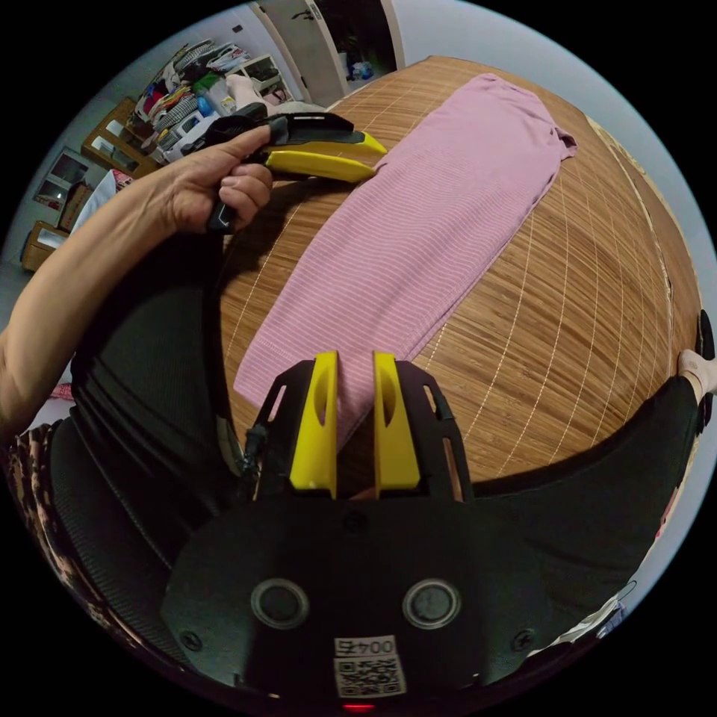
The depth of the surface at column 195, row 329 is 23.3 cm.
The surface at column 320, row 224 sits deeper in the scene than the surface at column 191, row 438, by 4.7 cm.
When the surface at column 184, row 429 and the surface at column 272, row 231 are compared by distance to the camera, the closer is the surface at column 184, row 429.
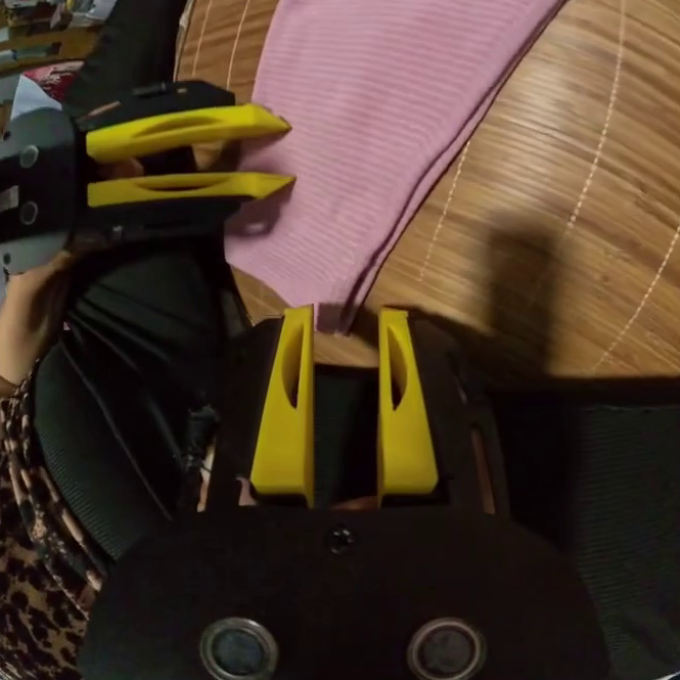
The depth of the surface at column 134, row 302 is 27.1 cm.
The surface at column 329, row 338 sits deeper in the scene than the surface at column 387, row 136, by 13.0 cm.
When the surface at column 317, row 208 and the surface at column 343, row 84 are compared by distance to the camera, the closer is the surface at column 343, row 84.
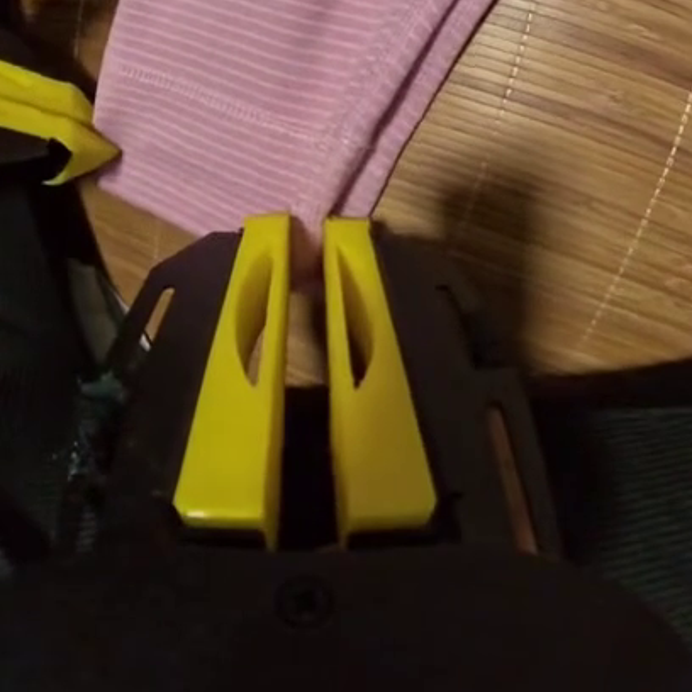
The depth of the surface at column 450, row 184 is 19.9 cm.
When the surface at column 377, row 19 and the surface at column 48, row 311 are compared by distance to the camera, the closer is the surface at column 377, row 19.
